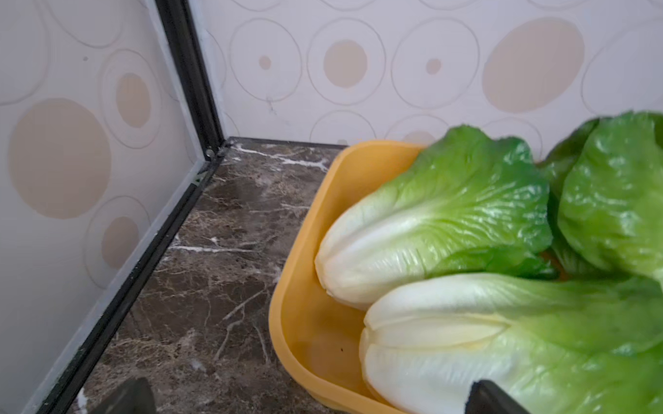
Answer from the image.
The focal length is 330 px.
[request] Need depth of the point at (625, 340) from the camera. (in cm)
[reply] 17.4 cm.
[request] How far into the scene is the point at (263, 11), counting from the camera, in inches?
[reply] 16.1 in.
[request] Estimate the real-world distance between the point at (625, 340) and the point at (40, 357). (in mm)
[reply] 433 mm.
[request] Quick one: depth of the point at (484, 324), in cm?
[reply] 18.6 cm.
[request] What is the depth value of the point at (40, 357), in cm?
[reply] 27.7 cm.
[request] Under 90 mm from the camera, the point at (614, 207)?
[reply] No.
